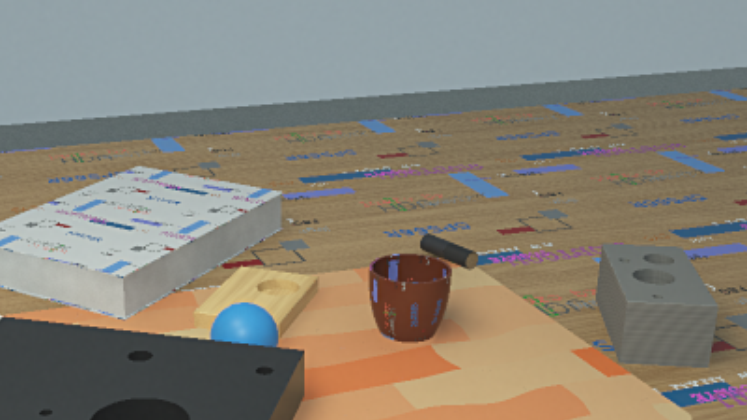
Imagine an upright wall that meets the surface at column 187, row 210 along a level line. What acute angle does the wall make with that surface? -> 90°
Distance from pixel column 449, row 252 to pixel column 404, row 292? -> 16 cm
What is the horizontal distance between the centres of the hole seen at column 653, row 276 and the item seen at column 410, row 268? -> 16 cm
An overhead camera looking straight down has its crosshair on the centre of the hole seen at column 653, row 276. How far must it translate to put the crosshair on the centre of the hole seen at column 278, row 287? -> 25 cm
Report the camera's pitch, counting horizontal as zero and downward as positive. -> 18°
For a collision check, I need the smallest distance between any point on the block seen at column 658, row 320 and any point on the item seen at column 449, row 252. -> 9 cm
